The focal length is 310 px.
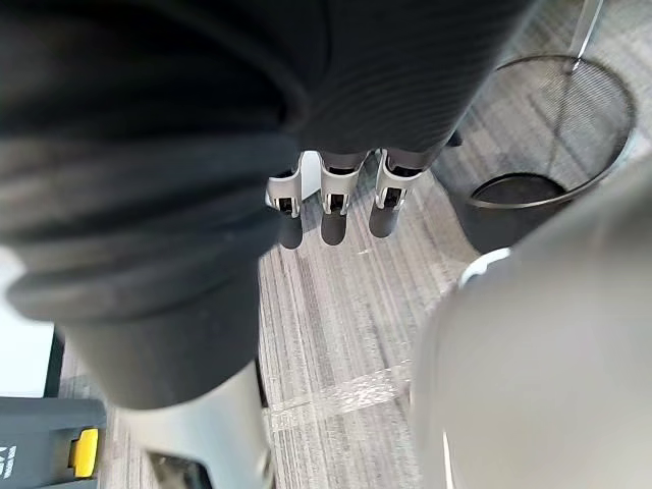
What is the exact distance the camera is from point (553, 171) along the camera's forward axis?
55.4 centimetres

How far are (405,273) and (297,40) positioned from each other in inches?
24.73

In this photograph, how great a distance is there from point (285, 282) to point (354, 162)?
704mm

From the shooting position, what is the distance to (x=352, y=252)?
0.726 m

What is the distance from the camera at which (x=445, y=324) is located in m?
0.173

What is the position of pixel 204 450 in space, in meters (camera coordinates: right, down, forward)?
(-0.022, 0.038, 0.060)

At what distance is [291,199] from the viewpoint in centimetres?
13.5

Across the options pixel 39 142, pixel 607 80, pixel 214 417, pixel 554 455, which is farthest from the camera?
pixel 607 80

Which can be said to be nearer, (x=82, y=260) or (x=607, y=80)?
(x=82, y=260)

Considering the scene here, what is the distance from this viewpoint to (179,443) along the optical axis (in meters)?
0.059

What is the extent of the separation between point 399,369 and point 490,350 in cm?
48.6

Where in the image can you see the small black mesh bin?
(550, 153)

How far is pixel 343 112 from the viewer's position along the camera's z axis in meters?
0.068

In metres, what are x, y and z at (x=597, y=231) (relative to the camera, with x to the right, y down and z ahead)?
(0.123, -0.011, 0.133)

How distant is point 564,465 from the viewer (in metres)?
0.118

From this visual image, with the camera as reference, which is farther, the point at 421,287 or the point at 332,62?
the point at 421,287

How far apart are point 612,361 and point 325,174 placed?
0.178m

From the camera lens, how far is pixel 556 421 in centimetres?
12.2
